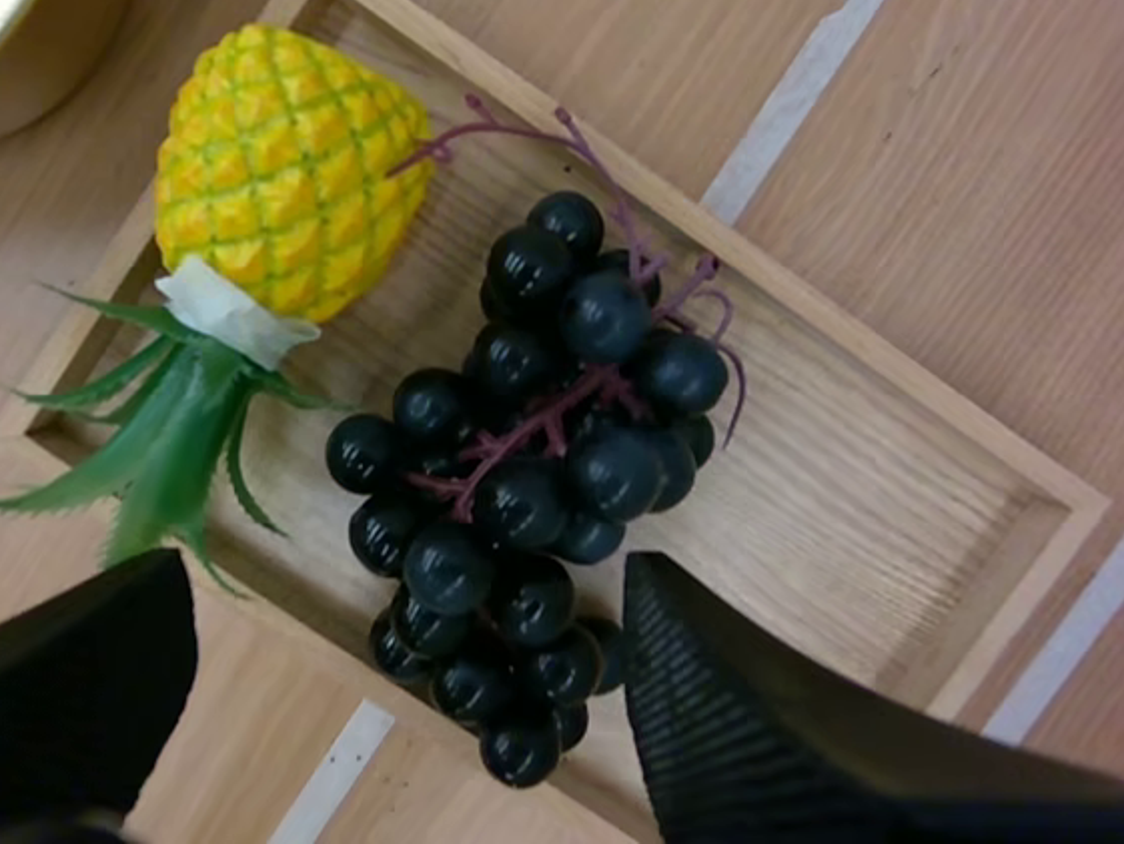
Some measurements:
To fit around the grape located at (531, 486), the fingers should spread 0.020 m.
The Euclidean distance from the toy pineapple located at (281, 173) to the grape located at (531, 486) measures 0.085 m.
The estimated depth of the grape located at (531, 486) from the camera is 0.172 m.
